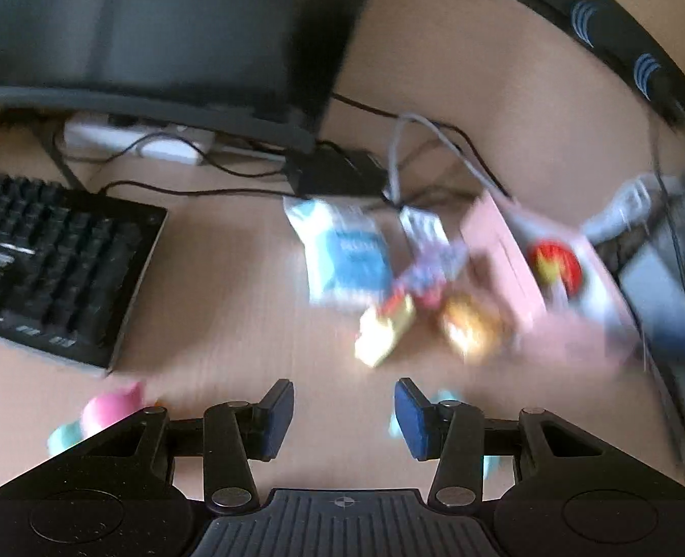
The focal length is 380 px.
### Any idea how far the monitor located at 138,35 is from the black keyboard located at 32,264? (in inches) No need to be exact.
7 in

### The point at 397,541 or the point at 259,28: which one is nearer the camera?
the point at 397,541

### Tell me how far into the scene the black keyboard located at 32,264 sits, measured from the camera. (in inches) No need to be exact.
7 in

### Say which is more distant from the camera: the point at 158,364 or the red toy located at 557,264.
the red toy located at 557,264

### Taking the monitor located at 138,35 as the reference, how far behind it is the point at 523,103 in depth? (in inches) No need to be exact.
7 in

### Who's farther from the camera here, the point at 210,221 or the point at 480,135?
the point at 480,135

### Estimate the true distance between the red toy located at 557,264 and the point at 480,135. (in inches) No need to be exact.
7 in

### distance camera the point at 548,373
(in inches) No need to be exact.
14 in

